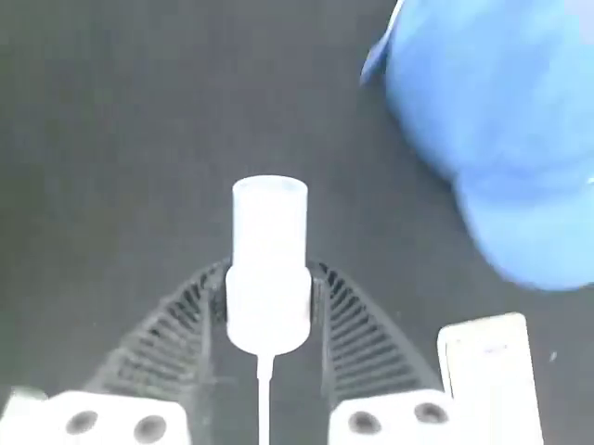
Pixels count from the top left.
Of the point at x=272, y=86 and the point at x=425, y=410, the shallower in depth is the point at x=425, y=410.
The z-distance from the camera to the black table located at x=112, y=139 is 0.249 metres.
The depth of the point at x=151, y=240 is 0.251 metres.
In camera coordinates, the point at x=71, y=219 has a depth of 0.240 metres.
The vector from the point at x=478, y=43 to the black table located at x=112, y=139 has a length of 0.203 metres.
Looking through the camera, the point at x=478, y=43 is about 0.200 metres away.
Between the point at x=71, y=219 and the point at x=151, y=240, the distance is 0.045 metres.
